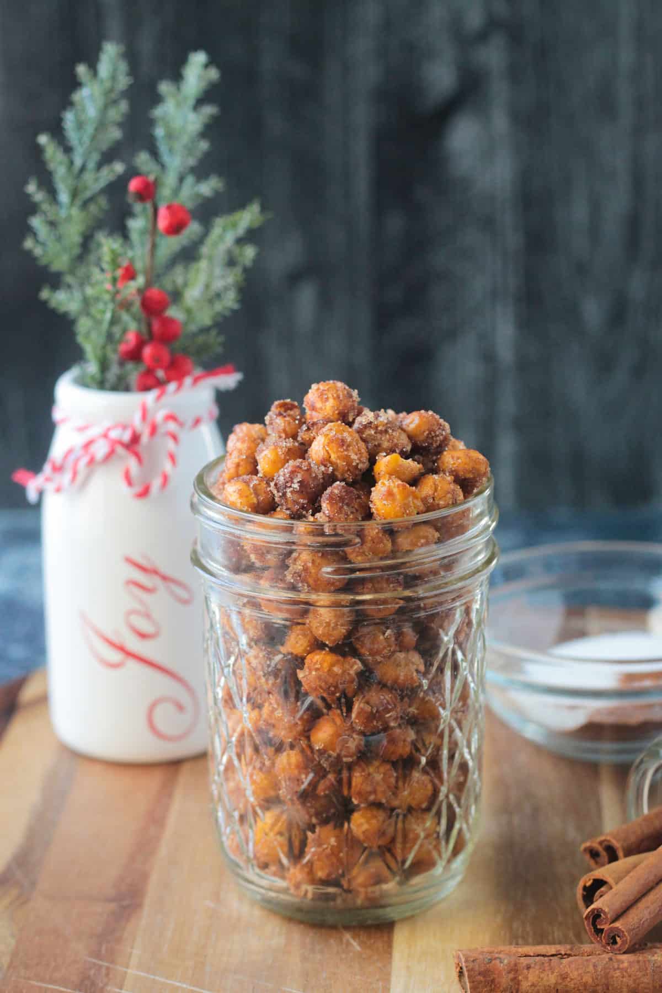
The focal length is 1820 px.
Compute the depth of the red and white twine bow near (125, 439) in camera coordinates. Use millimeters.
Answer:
491 mm
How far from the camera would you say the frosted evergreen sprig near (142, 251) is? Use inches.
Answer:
20.5 in
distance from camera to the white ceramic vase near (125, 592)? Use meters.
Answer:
0.501 m
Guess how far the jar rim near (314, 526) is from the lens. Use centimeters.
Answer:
40.4 cm
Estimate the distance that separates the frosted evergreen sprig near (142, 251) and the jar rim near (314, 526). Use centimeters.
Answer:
14.9 cm
